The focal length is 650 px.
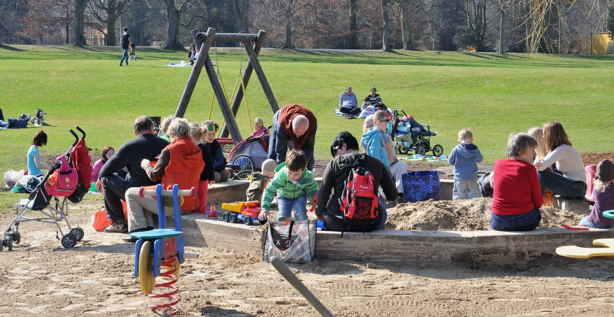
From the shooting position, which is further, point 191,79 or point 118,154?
point 191,79

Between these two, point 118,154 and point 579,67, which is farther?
point 579,67

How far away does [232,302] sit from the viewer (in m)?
5.13

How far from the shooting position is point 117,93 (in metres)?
28.8

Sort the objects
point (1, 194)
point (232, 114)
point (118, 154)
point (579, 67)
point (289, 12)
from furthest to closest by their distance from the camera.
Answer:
point (289, 12) → point (579, 67) → point (232, 114) → point (1, 194) → point (118, 154)

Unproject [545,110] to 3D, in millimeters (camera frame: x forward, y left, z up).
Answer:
(25922, -9555, 1930)

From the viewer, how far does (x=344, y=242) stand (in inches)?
244

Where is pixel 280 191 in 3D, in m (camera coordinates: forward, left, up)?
(6.67, 0.27, -0.34)

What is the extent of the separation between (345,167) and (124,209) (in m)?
3.04

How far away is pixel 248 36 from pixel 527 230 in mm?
8203

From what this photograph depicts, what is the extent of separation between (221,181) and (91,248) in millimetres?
2875

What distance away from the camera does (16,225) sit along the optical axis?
709cm

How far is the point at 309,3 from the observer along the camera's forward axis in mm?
59000

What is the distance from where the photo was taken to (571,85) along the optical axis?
3130 centimetres

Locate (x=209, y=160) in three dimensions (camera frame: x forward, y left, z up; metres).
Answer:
(7.61, 1.15, -0.02)

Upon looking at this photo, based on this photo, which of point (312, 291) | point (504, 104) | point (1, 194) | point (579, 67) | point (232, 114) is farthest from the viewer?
point (579, 67)

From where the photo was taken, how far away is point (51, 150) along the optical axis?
1586 centimetres

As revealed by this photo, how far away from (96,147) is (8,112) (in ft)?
31.4

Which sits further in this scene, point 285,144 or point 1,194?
point 1,194

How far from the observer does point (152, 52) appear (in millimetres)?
47875

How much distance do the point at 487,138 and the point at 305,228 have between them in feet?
48.5

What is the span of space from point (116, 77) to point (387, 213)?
26.9 m

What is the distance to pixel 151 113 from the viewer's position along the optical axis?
82.3 feet
